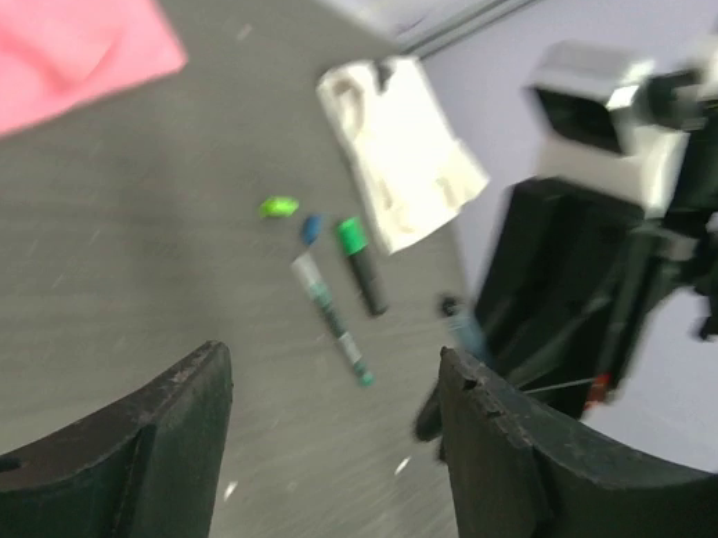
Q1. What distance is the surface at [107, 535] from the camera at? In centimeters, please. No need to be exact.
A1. 7 centimeters

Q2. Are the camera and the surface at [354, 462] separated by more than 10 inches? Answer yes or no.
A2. yes

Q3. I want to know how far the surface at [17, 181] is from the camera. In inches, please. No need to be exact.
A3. 14 inches

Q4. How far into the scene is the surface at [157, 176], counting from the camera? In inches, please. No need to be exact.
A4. 17 inches

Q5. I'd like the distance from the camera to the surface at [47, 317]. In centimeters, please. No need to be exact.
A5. 34 centimeters

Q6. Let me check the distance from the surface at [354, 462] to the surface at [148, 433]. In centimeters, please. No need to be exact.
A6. 48 centimeters

